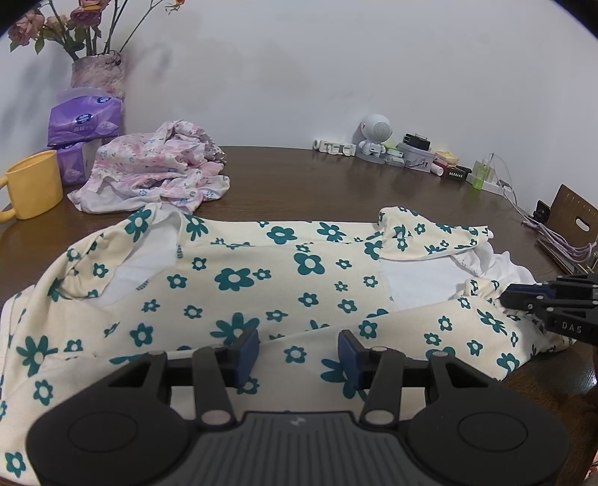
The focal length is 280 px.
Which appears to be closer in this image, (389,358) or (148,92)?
(389,358)

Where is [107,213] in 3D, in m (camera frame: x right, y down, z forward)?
(-0.234, -0.071, 0.281)

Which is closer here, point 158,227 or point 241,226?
point 158,227

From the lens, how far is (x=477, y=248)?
321 millimetres

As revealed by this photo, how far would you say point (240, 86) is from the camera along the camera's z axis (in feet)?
1.77

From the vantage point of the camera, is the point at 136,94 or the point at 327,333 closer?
the point at 327,333

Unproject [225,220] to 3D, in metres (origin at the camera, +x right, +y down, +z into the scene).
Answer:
(-0.080, -0.057, 0.300)

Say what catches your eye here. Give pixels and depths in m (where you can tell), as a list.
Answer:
- desk (336,180): 0.485 m
- floral garment (239,284): 0.212 m
- yellow mug (34,183)

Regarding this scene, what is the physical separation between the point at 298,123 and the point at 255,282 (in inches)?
22.35

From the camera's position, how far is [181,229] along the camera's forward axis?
0.22 m

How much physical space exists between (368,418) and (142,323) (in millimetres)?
144

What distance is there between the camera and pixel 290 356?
0.515ft

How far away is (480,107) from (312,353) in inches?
41.84

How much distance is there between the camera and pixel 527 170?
0.96m

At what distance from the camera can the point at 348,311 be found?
20.7cm

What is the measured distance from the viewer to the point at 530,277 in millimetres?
293

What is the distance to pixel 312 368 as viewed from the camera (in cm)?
15.2

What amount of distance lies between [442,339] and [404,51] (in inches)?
31.08
